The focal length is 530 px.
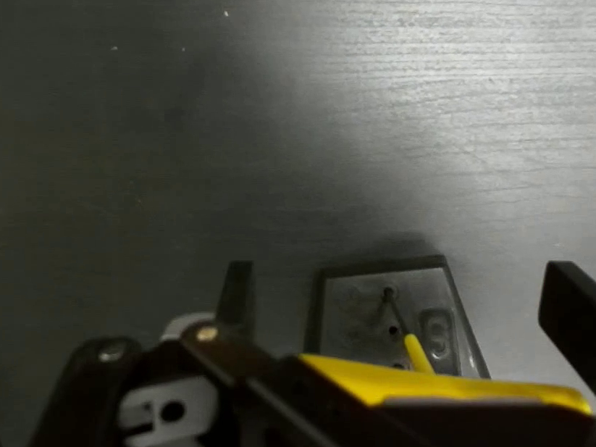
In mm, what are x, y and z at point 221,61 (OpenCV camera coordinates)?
(-33, -70, 228)

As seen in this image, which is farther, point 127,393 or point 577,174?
point 577,174

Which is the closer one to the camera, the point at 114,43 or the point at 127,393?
the point at 127,393

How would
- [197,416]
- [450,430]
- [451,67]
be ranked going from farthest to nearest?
1. [451,67]
2. [197,416]
3. [450,430]

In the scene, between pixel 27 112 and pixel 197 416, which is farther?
pixel 27 112

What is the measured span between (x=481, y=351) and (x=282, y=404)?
0.183 m

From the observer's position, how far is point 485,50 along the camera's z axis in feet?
0.741

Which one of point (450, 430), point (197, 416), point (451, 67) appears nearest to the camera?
point (450, 430)

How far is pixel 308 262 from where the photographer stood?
23.9 centimetres

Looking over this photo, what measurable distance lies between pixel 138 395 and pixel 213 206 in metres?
0.138

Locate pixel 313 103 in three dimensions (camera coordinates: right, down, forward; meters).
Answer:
(0.007, -0.052, 0.230)

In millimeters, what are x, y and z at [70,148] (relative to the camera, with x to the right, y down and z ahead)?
(-100, -33, 233)

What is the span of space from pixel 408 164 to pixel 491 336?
0.288ft

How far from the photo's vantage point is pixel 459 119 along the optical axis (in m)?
0.230

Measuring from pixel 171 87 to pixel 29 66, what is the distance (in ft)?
0.204

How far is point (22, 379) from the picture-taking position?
24.6cm

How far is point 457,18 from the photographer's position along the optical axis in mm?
224

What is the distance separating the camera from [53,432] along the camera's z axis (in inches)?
3.38

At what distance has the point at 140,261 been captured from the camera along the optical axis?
23.9 centimetres

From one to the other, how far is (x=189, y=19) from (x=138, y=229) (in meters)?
0.094

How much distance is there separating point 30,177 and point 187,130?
0.240ft

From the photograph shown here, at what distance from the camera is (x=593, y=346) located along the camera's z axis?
0.133m

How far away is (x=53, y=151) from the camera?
23.3 centimetres
